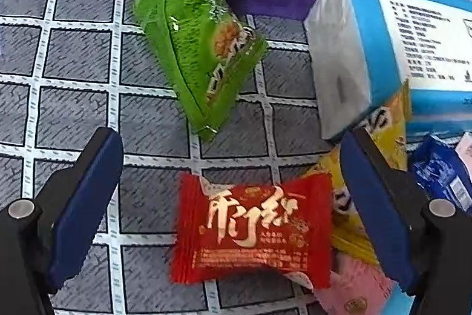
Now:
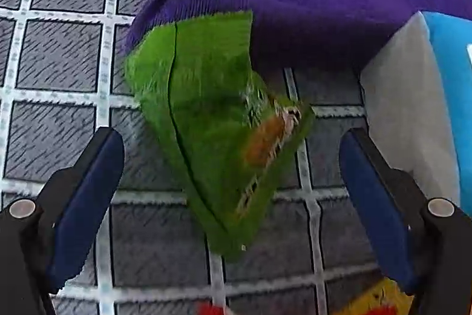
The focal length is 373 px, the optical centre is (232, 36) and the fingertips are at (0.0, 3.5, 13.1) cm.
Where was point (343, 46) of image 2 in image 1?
out of view
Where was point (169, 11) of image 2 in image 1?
out of view
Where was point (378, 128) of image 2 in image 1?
[317, 58]
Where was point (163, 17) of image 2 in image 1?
out of view
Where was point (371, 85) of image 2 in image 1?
[312, 28]
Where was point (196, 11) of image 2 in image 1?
out of view
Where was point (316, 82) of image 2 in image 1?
[271, 25]
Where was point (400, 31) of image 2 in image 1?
out of view
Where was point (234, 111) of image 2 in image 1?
[205, 9]
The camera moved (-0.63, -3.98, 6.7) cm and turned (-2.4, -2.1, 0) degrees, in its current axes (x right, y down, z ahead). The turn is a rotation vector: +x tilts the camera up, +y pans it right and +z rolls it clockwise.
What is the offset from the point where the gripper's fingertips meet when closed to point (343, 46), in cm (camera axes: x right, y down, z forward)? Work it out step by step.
In image 1: out of view, so can't triangulate
Estimated depth ≈ 16.5 cm
Right of the camera ≈ 5.1 cm
Down from the camera ≈ 0.5 cm
Offset = (right, down, depth) - fingertips = (5.1, 0.5, 16.5) - (0.0, 3.5, 13.1) = (5.1, -3.0, 3.4) cm
If I closed now, would that point be between the fingertips? no
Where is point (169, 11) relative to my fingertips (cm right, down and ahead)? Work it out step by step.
In image 1: out of view, so can't triangulate
Estimated depth ≈ 14.4 cm
Right of the camera = (x - centre x) · depth / focal length = (169 - 232) · 14.4 / 373 = -2.4 cm
Down from the camera = (y - centre y) · depth / focal length = (11 - 36) · 14.4 / 373 = -1.0 cm
Offset = (right, down, depth) - fingertips = (-2.4, -1.0, 14.4) - (0.0, 3.5, 13.1) = (-2.4, -4.5, 1.3) cm
If I closed now, would that point be between the fingertips? no
